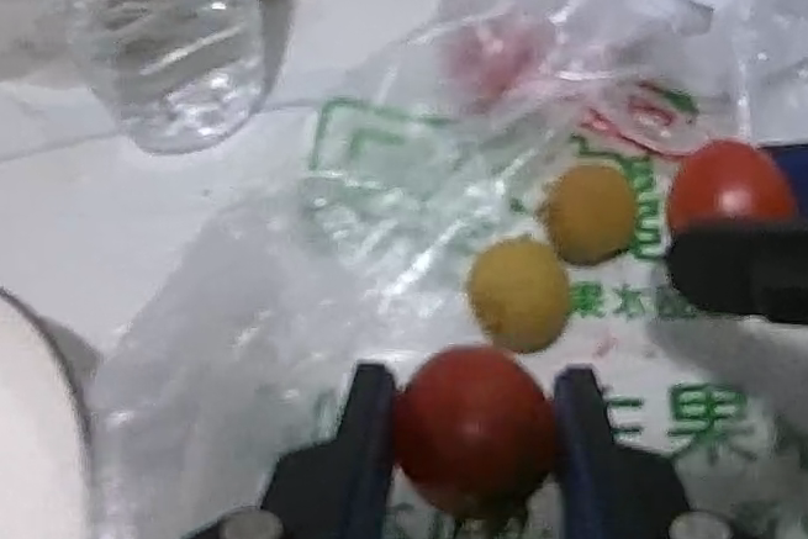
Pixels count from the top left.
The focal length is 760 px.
- Across the image, toward the printed plastic bag @ column 721, row 465, which way does the red tomato @ column 476, row 445 need to go? Left or right?
- right
- Looking at the gripper camera image, is the red tomato @ column 476, row 445 wider than 1 centimetre?
- yes
- Using the red tomato @ column 476, row 445 as the baseline, is the printed plastic bag @ column 721, row 465 closer to the camera or farther from it?
- farther
